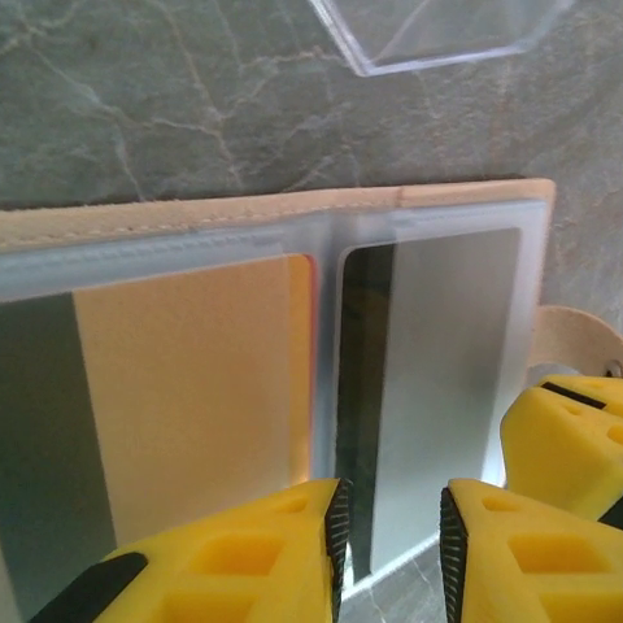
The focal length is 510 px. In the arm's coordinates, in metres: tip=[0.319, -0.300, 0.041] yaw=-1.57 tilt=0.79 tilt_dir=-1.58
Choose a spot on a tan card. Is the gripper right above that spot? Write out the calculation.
Tan card: at (186, 390)
Spot straight below the gripper: (325, 450)
Error right in the image: about -0.024 m
Error up in the image: about 0.027 m
Image right, in the arm's axes = (cos(yaw), sin(yaw)) = (cos(-1.57), sin(-1.57)) = (0.001, -1.000)
Image up, in the arm's axes = (-sin(yaw), cos(yaw)) = (1.000, 0.001)
Move = error right * image right + error up * image up = -0.024 * (0.001, -1.000) + 0.027 * (1.000, 0.001) = (0.027, 0.024) m
Goal = tip + move = (0.319, -0.300) + (0.027, 0.024) = (0.346, -0.276) m
Distance to move = sqrt(0.027^2 + 0.024^2) = 0.036 m
Lined up (within 0.02 m)? 0.036 >= 0.02, so no
